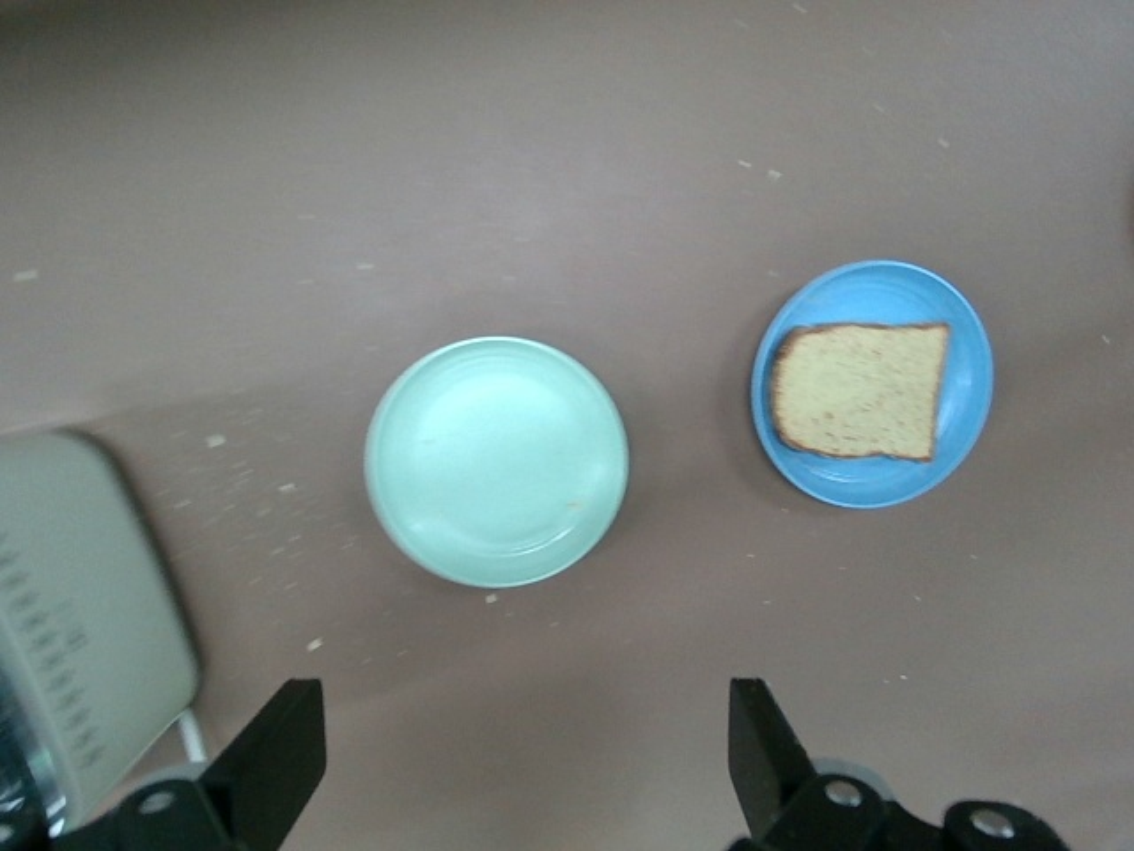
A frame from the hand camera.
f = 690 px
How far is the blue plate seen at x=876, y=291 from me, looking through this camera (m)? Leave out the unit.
0.551
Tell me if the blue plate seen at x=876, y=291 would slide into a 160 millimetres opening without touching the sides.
No.
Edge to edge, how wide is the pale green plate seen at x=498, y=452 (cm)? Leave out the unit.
20.3
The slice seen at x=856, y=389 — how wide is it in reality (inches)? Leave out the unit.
5.4
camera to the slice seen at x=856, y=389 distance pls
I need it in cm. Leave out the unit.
54.3
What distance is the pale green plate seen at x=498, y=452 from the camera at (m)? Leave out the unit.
0.550
